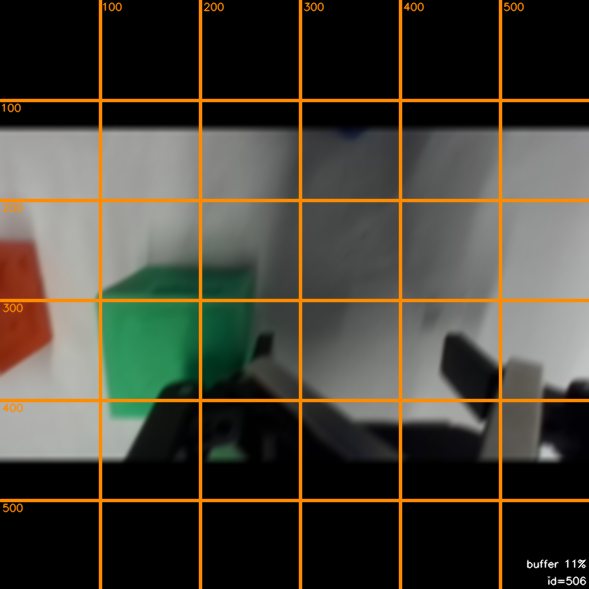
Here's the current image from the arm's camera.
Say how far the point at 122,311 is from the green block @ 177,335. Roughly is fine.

2cm

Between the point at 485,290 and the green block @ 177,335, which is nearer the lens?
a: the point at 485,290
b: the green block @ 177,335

b

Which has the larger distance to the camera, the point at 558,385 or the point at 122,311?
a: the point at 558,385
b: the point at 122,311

a

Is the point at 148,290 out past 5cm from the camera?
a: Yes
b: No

a

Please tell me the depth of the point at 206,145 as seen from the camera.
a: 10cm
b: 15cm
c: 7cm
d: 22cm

b

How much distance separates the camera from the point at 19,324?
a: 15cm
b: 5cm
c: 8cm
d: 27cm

a

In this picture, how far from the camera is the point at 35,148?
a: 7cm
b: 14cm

b

